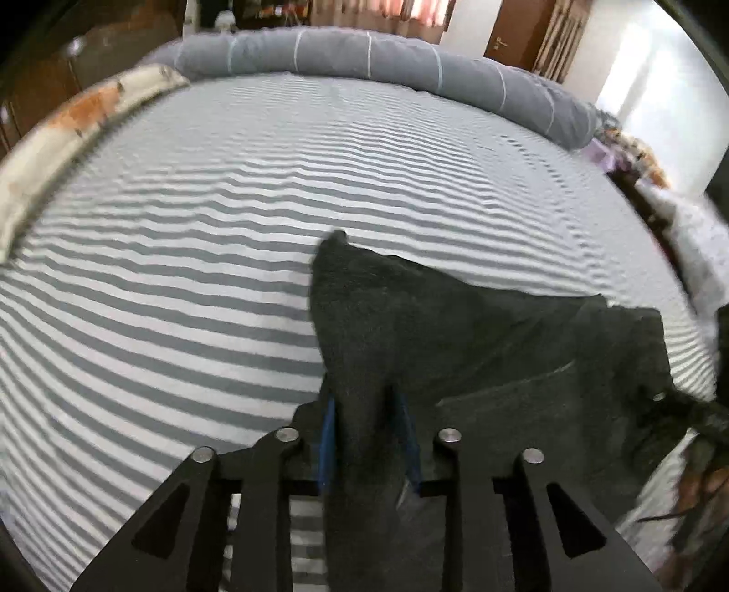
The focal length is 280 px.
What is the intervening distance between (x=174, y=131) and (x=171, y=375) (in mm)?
366

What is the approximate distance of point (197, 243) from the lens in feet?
0.572

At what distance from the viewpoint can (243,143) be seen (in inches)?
10.21

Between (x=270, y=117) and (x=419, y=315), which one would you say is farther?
(x=270, y=117)

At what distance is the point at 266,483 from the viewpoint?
0.056 meters

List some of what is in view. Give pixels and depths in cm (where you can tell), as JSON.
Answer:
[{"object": "dark pants", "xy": [456, 345], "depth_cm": 14.9}, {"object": "long grey bolster", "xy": [364, 59]}, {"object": "bed", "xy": [182, 273], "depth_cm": 15.9}]

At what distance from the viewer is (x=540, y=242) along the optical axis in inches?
10.18

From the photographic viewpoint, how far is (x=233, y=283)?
16.3 centimetres

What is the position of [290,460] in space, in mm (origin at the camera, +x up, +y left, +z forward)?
(-43, 21, 69)

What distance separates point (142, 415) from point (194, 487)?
9.9 centimetres

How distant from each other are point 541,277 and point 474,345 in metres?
0.138

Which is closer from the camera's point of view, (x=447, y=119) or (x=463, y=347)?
(x=463, y=347)

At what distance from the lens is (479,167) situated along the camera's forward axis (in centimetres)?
32.5

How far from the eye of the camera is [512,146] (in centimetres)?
44.1

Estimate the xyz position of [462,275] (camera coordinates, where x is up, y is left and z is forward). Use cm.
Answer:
(2.4, -7.4, 20.3)

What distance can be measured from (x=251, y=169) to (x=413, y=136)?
23.3 cm

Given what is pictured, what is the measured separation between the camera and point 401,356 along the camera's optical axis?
0.144 metres

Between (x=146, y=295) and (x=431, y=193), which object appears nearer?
(x=146, y=295)
